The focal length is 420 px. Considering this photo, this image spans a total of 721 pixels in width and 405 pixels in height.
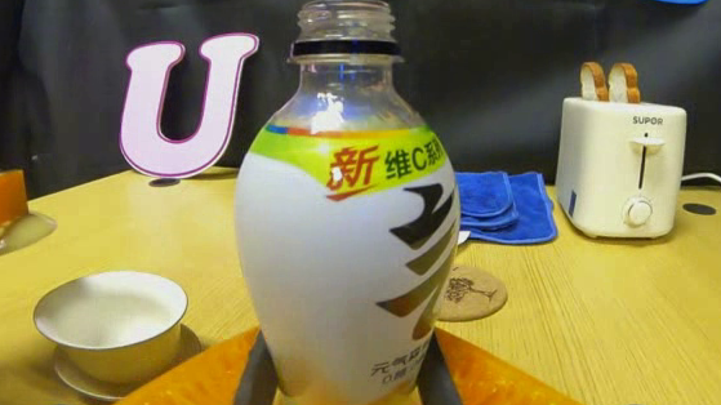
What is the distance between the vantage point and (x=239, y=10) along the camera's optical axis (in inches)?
25.19

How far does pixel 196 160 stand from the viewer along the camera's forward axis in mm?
728

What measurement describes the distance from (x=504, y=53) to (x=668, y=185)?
35.2 cm

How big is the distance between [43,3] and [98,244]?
0.644 meters

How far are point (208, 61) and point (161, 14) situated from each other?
0.540ft

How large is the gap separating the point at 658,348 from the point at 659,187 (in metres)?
0.236

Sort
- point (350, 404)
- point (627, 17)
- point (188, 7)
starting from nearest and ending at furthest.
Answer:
point (350, 404) → point (627, 17) → point (188, 7)

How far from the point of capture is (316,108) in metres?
0.089

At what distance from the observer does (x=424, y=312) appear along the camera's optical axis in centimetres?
10.1

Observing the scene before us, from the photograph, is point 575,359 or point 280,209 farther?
point 575,359

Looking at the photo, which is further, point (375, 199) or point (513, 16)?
point (513, 16)

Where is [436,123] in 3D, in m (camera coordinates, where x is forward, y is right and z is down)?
(0.661, 0.127, -0.147)

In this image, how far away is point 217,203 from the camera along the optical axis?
58.8 centimetres

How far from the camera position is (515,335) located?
268 millimetres

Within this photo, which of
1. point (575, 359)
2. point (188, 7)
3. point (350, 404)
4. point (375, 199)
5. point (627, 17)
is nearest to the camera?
point (375, 199)

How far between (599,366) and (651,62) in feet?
1.906

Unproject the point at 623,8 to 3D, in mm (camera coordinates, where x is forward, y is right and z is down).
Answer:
(499, 436, -339)

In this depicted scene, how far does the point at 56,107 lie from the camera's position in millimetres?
680

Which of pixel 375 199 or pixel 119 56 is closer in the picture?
pixel 375 199

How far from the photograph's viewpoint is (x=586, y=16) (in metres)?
0.524

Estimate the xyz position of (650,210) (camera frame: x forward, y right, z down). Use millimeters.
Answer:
(377, 322, 22)

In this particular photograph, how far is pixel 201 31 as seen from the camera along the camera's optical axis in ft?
2.190

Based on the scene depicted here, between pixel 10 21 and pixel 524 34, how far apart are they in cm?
102.6
